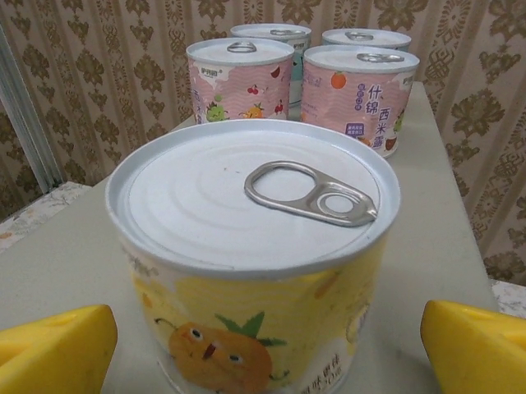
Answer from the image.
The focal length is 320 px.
To face the pink can @ x=357, y=86 head-on, the arm should shift in its camera frame up.
The side of the gripper that the pink can @ x=357, y=86 is on is the right.
To be in line with the light-blue can @ x=370, y=37, the fingertips should slide 9.3 cm right.
